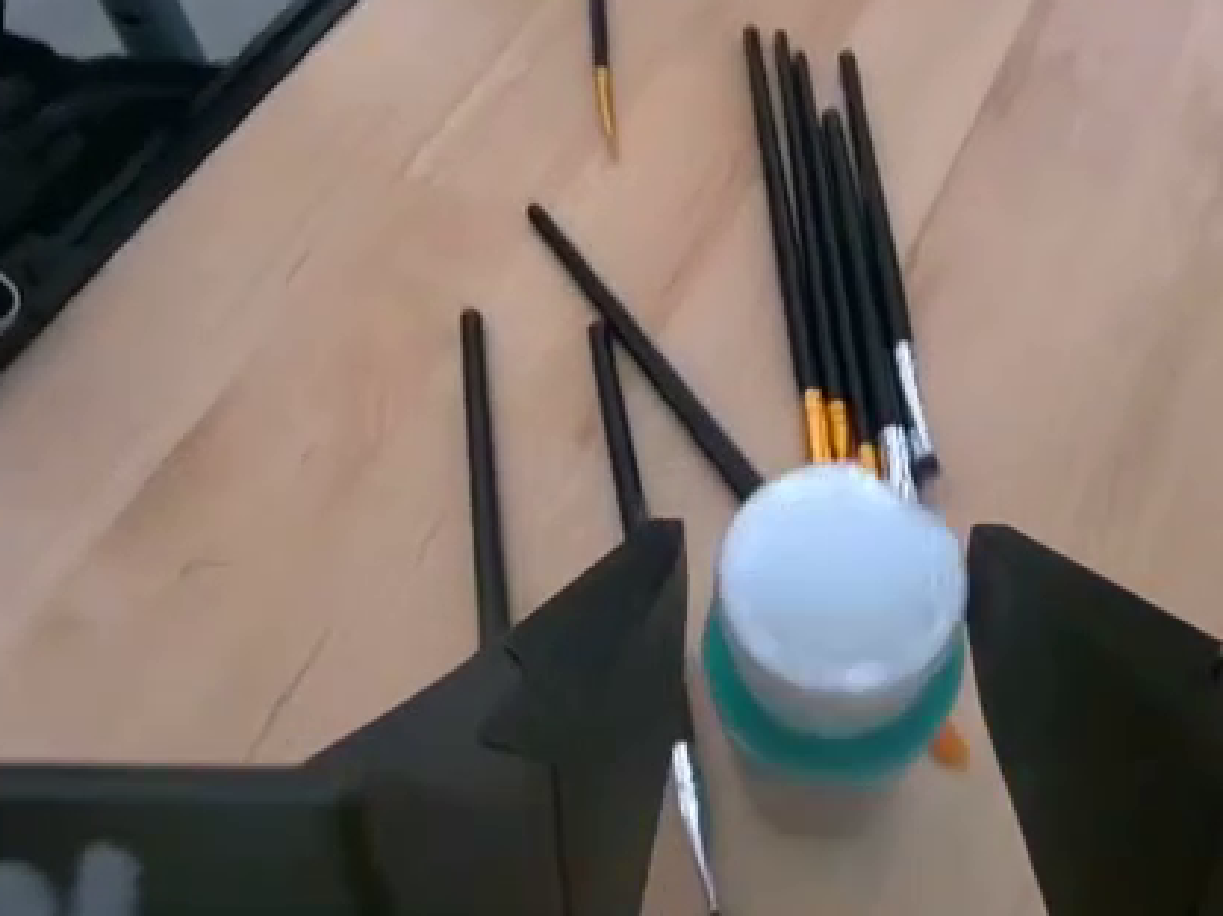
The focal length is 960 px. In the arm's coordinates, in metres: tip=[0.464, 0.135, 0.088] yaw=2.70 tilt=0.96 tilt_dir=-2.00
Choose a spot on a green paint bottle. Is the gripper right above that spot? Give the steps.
Green paint bottle: at (832, 637)
Spot straight below the gripper: (841, 614)
Error right in the image ≈ -0.002 m
Error up in the image ≈ -0.010 m
Image right, in the arm's axes = (cos(yaw), sin(yaw)) = (cos(2.70), sin(2.70)) = (-0.904, 0.427)
Image up, in the arm's axes = (-sin(yaw), cos(yaw)) = (-0.427, -0.904)
Move = error right * image right + error up * image up = -0.002 * (-0.904, 0.427) + (-0.010) * (-0.427, -0.904) = (0.006, 0.008) m
Target = tip + move = (0.464, 0.135) + (0.006, 0.008) = (0.470, 0.143) m
Distance to move = sqrt(0.006^2 + 0.008^2) = 0.010 m
Lined up (within 0.02 m)? 0.010 < 0.02, so yes
